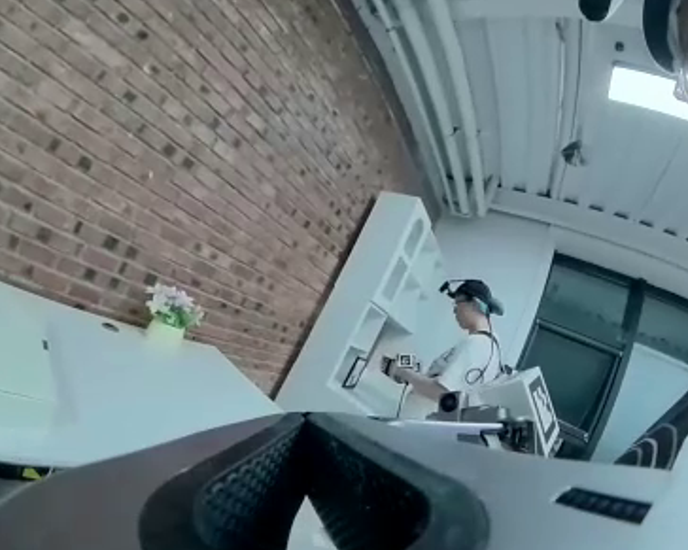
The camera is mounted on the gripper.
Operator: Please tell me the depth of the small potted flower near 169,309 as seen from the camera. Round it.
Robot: 0.79 m
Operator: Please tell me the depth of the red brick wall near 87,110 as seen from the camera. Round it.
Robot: 0.54 m
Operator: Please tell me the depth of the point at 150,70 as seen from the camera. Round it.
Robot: 0.64 m
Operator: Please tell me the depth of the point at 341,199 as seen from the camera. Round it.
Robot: 1.58 m
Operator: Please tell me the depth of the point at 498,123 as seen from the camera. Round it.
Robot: 2.01 m
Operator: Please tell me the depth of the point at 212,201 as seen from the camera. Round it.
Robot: 0.97 m
